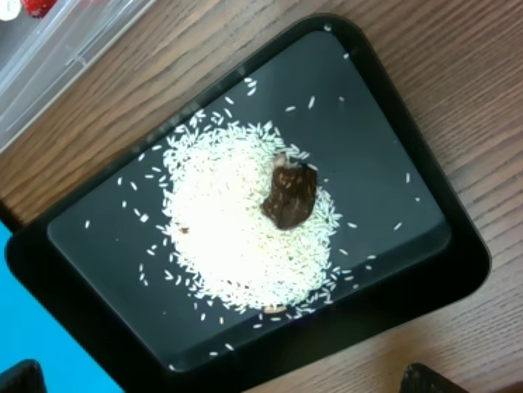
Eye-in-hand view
**Question:** Is the black tray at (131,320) right of the gripper or left of it?
**Answer:** left

**Question:** would 400 mm of forward travel leave the gripper short of the black tray
Answer yes or no.
**Answer:** no

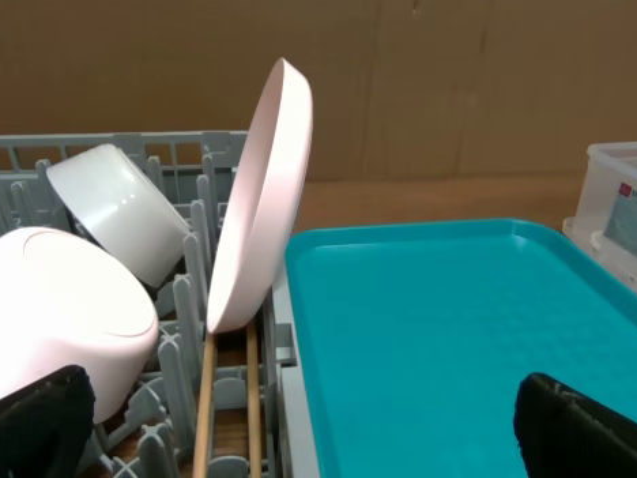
**Question:** Is the teal tray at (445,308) right of the gripper or left of it?
**Answer:** right

**Question:** would 400 mm of forward travel leave the gripper short of the teal tray
Answer yes or no.
**Answer:** no

